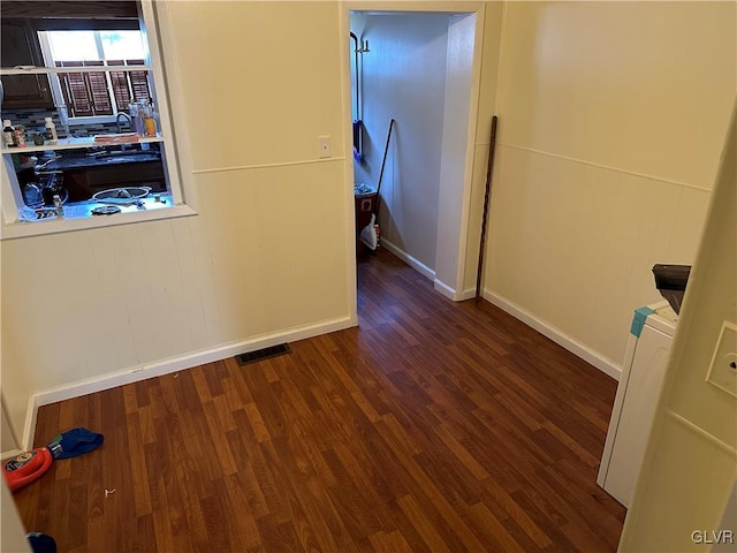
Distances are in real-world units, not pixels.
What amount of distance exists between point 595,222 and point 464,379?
1.10m

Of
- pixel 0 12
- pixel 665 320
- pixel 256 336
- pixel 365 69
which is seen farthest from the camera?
pixel 365 69

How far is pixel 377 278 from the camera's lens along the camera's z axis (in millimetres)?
4039

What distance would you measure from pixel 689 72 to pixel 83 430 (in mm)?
3134

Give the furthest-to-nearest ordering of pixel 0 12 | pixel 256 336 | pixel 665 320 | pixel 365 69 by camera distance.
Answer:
pixel 365 69, pixel 256 336, pixel 0 12, pixel 665 320

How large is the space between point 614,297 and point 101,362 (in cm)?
276

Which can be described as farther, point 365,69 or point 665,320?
point 365,69

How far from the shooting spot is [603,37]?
2414mm

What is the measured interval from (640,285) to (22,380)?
10.1 ft

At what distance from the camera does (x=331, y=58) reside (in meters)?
2.63

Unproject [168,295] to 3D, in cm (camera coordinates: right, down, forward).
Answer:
(-108, 10, 270)

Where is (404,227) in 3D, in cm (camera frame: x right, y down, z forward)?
(31, -42, 429)

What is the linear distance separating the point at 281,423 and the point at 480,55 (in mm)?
2402

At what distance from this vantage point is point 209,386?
8.94ft

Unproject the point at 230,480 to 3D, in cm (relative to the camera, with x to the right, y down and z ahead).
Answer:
(-58, 87, 211)

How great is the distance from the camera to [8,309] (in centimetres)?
232

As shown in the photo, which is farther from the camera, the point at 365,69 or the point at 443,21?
the point at 365,69

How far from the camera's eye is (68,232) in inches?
93.7

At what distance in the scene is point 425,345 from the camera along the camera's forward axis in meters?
3.10

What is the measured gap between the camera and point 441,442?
230 centimetres

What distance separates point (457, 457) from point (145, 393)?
1667 millimetres

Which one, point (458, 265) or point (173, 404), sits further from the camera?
point (458, 265)

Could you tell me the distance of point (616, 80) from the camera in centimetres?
239
